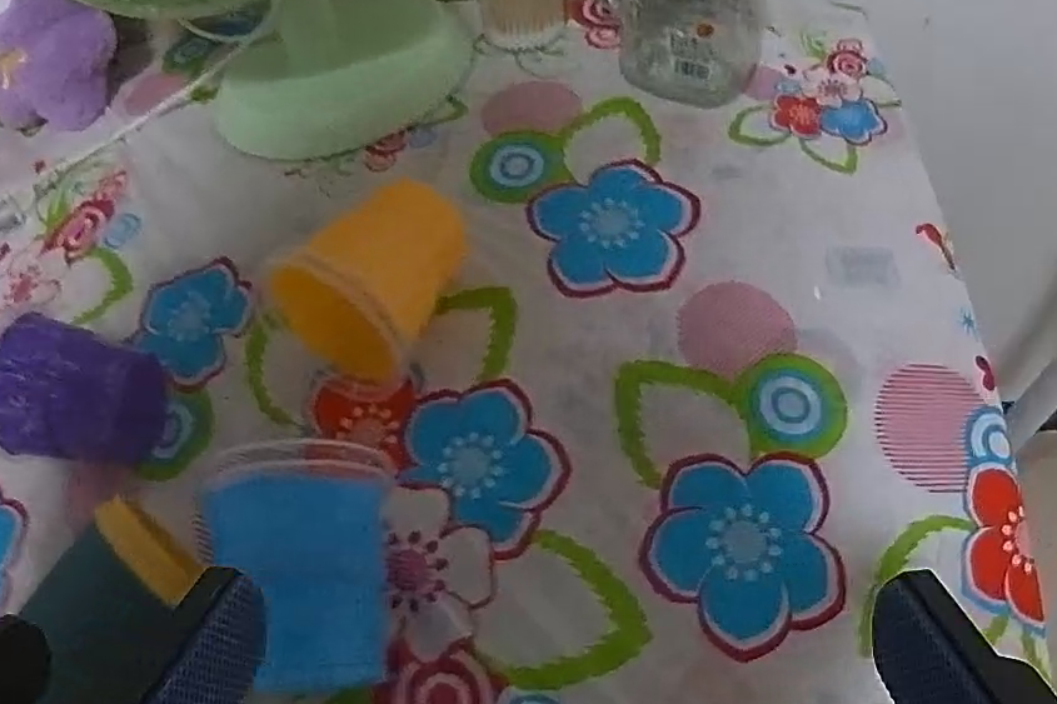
Straight-line distance, the orange cup seen at (x=355, y=293) to the purple plush toy seen at (x=43, y=45): 38 centimetres.
Edge to edge, the orange cup spans 6 centimetres.
In the real world, the longest dimension of the orange cup is about 9 centimetres.
The camera is separated from the orange cup by 28 centimetres.
Along the camera's viewing axis, the purple plush toy is 42 centimetres out.
